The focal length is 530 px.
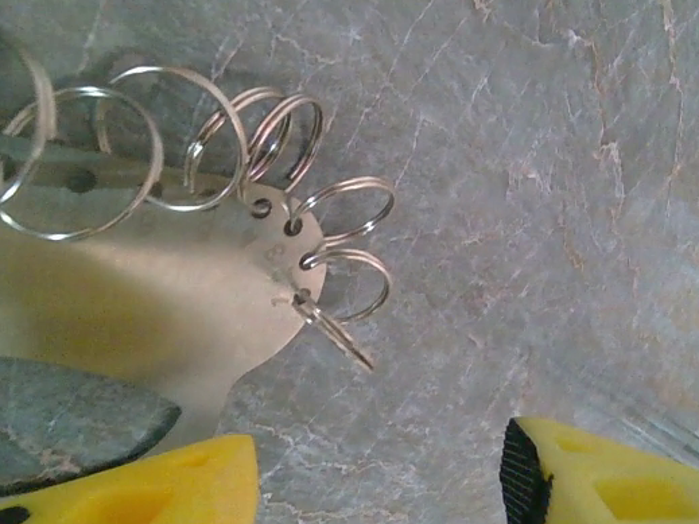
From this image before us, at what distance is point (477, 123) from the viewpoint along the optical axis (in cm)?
13.0

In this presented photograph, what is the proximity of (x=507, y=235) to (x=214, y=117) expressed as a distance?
0.10 metres

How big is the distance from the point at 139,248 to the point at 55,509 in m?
0.04

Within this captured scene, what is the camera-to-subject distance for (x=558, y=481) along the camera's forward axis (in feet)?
0.23

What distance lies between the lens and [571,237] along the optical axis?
0.607 ft

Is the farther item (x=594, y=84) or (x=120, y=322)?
(x=594, y=84)

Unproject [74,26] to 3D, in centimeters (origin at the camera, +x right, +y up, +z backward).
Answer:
(-3.8, 3.2, -7.3)

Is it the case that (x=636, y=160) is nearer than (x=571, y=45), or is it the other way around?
(x=571, y=45)

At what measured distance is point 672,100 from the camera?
0.612 ft

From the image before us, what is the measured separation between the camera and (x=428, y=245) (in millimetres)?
139

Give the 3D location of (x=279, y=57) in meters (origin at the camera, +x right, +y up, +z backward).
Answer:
(-0.012, 0.036, -0.092)

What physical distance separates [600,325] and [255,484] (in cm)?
19.3

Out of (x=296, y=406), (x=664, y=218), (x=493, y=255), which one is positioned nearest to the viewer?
(x=296, y=406)

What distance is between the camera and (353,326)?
0.443 feet

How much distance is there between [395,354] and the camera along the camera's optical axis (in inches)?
5.93

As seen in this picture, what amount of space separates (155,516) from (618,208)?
0.19 meters

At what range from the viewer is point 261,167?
0.328 feet

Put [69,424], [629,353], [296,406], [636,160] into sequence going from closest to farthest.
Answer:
1. [69,424]
2. [296,406]
3. [636,160]
4. [629,353]

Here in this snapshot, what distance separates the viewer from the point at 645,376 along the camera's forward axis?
12.66 inches

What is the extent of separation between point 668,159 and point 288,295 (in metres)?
0.17

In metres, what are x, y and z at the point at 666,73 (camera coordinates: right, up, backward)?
(0.109, 0.065, -0.175)

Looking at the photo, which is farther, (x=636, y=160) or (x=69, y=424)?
(x=636, y=160)

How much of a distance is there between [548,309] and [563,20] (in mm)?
105
